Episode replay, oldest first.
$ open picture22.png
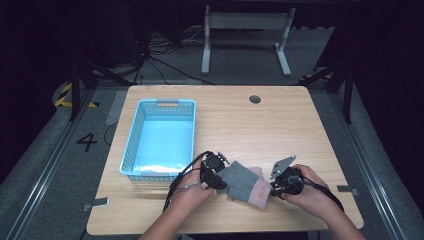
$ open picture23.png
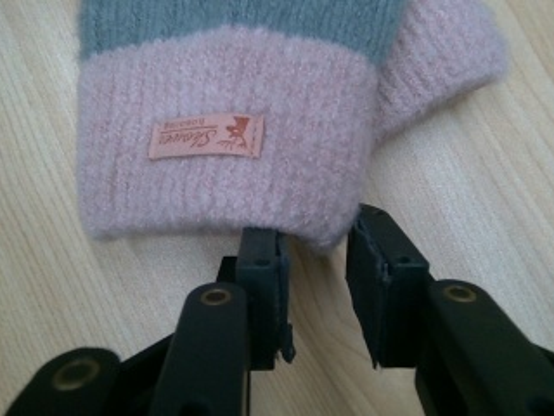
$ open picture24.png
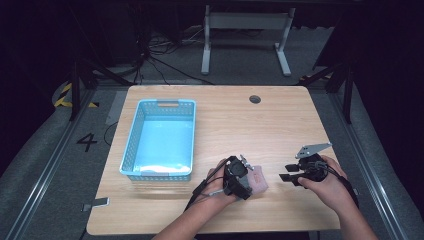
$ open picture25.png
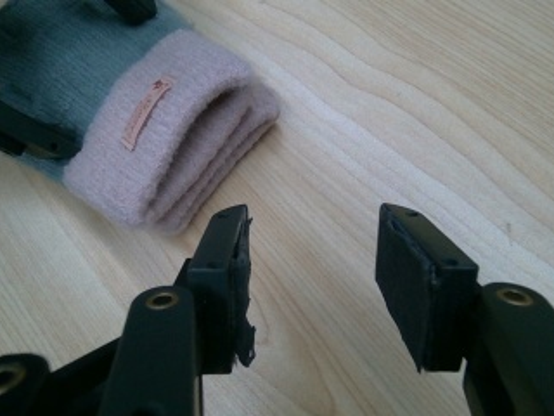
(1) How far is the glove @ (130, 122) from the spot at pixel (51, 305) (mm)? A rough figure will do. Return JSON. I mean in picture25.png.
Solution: {"value_mm": 88}
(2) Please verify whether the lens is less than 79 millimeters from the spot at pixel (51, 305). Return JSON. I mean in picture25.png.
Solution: {"value": false}
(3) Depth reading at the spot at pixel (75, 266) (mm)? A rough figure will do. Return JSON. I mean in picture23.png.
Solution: {"value_mm": 120}
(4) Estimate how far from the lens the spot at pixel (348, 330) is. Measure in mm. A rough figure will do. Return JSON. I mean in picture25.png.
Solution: {"value_mm": 148}
